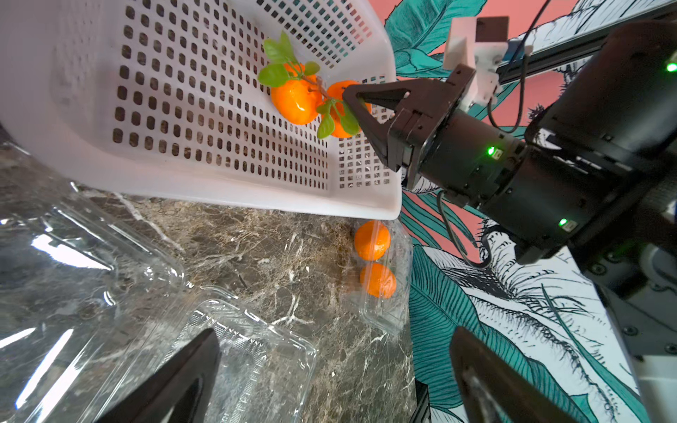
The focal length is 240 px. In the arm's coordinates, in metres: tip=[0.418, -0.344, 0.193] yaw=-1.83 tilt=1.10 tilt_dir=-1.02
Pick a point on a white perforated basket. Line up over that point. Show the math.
White perforated basket: pixel (135, 100)
Going straight down, the gripper lands at: (164, 301)
Offset right in the image ≈ -0.045 m
Offset up in the image ≈ 0.146 m
Image right, in the arm's axes = (cos(yaw), sin(yaw)) = (cos(-1.83), sin(-1.83)) = (-0.256, -0.967)
Image up, in the arm's axes = (-sin(yaw), cos(yaw)) = (0.967, -0.256)
Move = offset right × image right + offset up × image up = -0.045 × (-0.256, -0.967) + 0.146 × (0.967, -0.256) = (0.153, 0.006) m
Target = tip + move = (0.418, -0.344) + (0.153, 0.006) = (0.571, -0.338) m
Distance to move = √(0.153² + 0.006²) = 0.153 m
Lined up before moving (within 0.02 m)? 0.153 ≥ 0.02, so no
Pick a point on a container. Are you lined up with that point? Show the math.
Container: pixel (102, 307)
Going straight down, the gripper lands at: (164, 301)
Offset right in the image ≈ -0.039 m
Offset up in the image ≈ 0.001 m
Image right, in the arm's axes = (cos(yaw), sin(yaw)) = (cos(-1.83), sin(-1.83)) = (-0.256, -0.967)
Image up, in the arm's axes = (-sin(yaw), cos(yaw)) = (0.967, -0.256)
Move = offset right × image right + offset up × image up = -0.039 × (-0.256, -0.967) + 0.001 × (0.967, -0.256) = (0.011, 0.037) m
Target = tip + move = (0.418, -0.344) + (0.011, 0.037) = (0.429, -0.307) m
Distance to move = √(0.011² + 0.037²) = 0.039 m
Lined up (within 0.02 m)? 0.039 ≥ 0.02, so no
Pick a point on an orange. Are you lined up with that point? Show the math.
Orange: pixel (372, 235)
Going straight down, the gripper lands at: (164, 301)
Offset right in the image ≈ 0.252 m
Offset up in the image ≈ 0.070 m
Image right, in the arm's axes = (cos(yaw), sin(yaw)) = (cos(-1.83), sin(-1.83)) = (-0.256, -0.967)
Image up, in the arm's axes = (-sin(yaw), cos(yaw)) = (0.967, -0.256)
Move = offset right × image right + offset up × image up = 0.252 × (-0.256, -0.967) + 0.070 × (0.967, -0.256) = (0.003, -0.262) m
Target = tip + move = (0.418, -0.344) + (0.003, -0.262) = (0.421, -0.606) m
Distance to move = √(0.003² + (-0.262)²) = 0.262 m
Lined up (within 0.02 m)? 0.262 ≥ 0.02, so no
